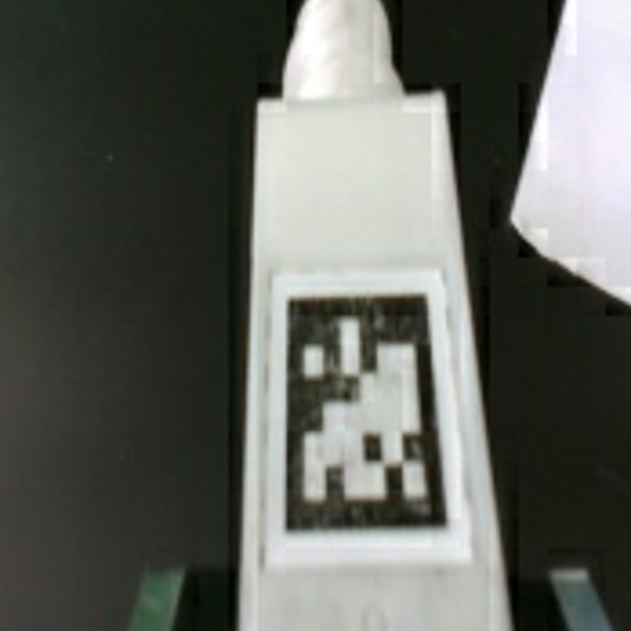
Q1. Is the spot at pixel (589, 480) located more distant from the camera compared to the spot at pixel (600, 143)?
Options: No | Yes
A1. No

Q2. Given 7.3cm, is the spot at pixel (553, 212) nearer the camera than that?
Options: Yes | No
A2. No

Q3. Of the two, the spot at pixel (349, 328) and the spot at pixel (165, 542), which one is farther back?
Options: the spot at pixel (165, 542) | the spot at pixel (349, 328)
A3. the spot at pixel (165, 542)

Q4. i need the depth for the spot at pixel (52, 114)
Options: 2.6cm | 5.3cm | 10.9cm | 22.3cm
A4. 22.3cm

